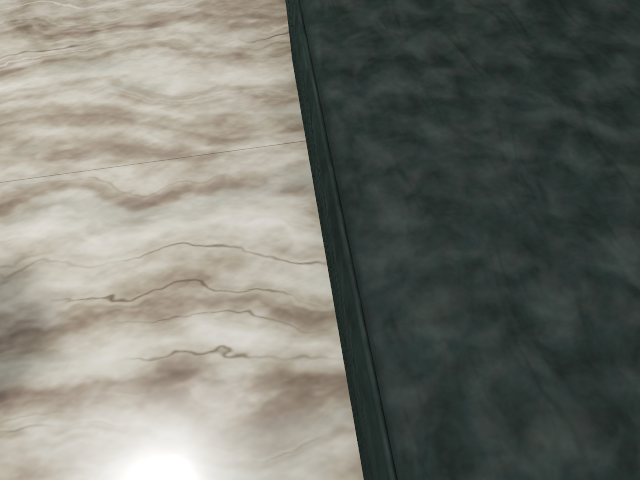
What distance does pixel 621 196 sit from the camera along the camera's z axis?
59.0 cm

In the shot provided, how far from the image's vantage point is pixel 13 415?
1026 mm

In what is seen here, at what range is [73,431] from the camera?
1002 millimetres

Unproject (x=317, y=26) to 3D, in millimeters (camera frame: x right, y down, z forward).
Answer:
(-4, -322, 800)

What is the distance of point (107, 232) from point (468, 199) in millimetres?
950

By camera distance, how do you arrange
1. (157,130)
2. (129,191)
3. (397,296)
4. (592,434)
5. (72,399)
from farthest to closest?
(157,130), (129,191), (72,399), (397,296), (592,434)

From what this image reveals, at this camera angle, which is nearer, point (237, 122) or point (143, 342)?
point (143, 342)

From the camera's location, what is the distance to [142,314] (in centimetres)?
113.6

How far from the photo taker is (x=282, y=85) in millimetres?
1536

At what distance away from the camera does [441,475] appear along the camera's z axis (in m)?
0.438

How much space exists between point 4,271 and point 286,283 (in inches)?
25.77

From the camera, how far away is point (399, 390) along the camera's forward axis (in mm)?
481

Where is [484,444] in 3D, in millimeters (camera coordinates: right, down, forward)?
(140, 174, 450)

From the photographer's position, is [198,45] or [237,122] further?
[198,45]

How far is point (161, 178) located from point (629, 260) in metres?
1.101

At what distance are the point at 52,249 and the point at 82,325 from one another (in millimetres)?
233

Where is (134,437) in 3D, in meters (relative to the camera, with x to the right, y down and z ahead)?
(-0.347, 0.369, 0.990)

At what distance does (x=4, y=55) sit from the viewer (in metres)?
1.689

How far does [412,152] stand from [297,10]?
351 millimetres

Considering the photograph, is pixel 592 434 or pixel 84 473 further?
pixel 84 473

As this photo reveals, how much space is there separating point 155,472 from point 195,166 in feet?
2.427

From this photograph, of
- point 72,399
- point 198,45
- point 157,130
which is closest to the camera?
point 72,399

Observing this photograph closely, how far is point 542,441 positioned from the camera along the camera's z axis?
1.472ft
